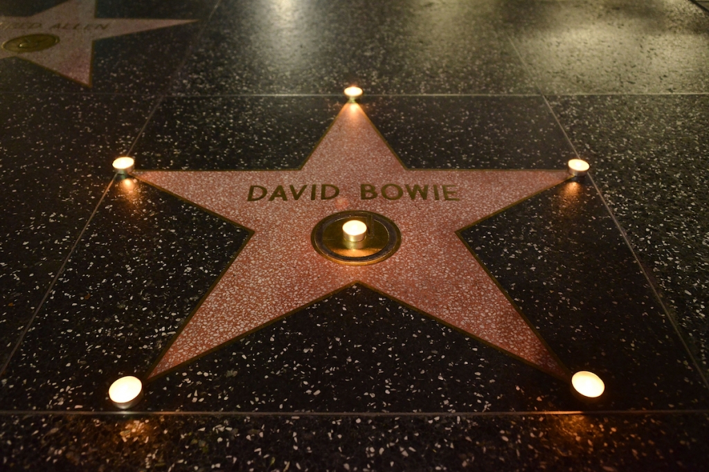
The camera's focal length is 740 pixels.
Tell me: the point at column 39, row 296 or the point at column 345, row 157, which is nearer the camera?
point at column 39, row 296
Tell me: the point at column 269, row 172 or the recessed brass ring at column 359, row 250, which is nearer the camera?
recessed brass ring at column 359, row 250
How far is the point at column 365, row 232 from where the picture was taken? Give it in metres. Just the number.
1.26
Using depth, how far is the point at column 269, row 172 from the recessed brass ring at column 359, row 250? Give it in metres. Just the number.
0.30
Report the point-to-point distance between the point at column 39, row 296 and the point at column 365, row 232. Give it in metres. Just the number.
0.54
